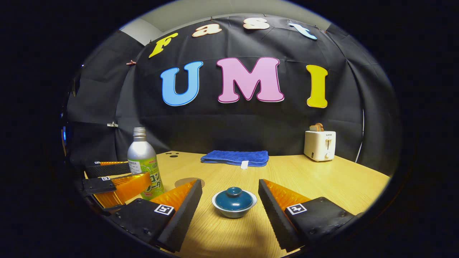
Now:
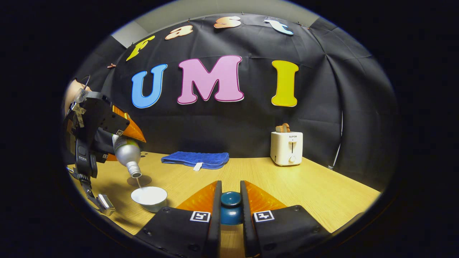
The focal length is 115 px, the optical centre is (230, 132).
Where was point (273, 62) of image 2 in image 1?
[307, 66]
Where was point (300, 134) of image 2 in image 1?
[334, 132]
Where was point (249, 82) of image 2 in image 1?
[287, 84]
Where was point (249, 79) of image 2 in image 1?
[287, 81]
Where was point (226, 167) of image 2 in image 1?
[270, 164]
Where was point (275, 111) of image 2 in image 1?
[309, 112]
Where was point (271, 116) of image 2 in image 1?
[306, 116]
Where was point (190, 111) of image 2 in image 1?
[230, 110]
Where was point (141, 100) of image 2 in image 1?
[174, 98]
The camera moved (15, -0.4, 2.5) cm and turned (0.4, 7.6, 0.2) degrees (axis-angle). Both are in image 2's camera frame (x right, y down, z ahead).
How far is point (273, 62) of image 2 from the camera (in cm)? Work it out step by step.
Same point in image 1: (307, 66)
Lens distortion: too large to triangulate
Depth by eye ~ 49.7 cm
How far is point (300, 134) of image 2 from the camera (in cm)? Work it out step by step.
Same point in image 1: (334, 132)
Lens distortion: too large to triangulate
Depth by eye ~ 42.3 cm
